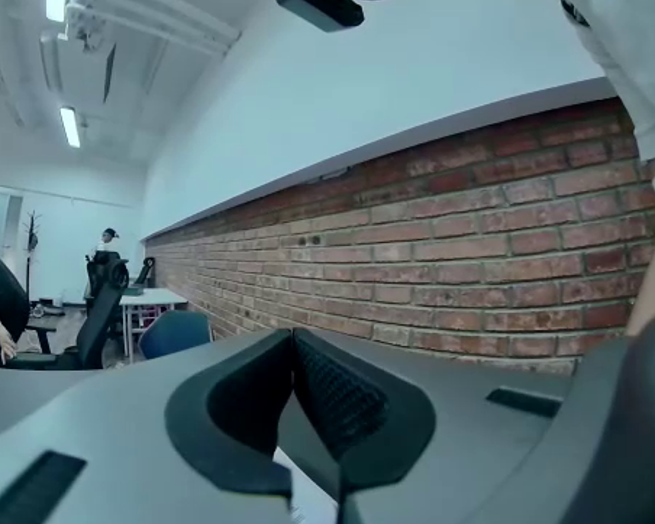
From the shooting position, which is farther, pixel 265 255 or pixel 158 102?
pixel 158 102

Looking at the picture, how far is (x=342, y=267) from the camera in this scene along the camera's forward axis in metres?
0.761

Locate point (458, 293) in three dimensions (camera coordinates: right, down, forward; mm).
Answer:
(340, 88, 550)

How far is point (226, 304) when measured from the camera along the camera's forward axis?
1.265 meters

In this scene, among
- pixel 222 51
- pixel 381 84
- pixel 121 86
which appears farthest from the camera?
pixel 121 86

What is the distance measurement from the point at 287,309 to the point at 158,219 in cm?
238.7

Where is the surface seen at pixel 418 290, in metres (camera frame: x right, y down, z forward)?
(0.253, 0.083, 0.614)

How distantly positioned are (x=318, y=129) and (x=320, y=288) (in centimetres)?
56.5

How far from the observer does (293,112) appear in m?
0.720

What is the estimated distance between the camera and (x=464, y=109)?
392 mm

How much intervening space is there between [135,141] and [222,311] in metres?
3.998

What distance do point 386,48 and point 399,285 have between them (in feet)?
2.373

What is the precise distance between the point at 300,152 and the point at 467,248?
59.6cm

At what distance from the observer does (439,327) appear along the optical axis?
576 millimetres

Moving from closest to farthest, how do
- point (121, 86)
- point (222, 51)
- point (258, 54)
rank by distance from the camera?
point (258, 54)
point (222, 51)
point (121, 86)

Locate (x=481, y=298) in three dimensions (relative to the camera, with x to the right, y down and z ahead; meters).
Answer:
(0.388, 0.103, 0.517)

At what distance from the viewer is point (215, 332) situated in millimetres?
1374

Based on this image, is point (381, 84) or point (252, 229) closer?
point (381, 84)

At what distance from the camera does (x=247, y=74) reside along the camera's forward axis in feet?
3.182

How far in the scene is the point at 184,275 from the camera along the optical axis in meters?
1.827

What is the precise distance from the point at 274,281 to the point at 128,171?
4.975m

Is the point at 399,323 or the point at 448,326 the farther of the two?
the point at 399,323

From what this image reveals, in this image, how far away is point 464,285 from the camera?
1.780 ft
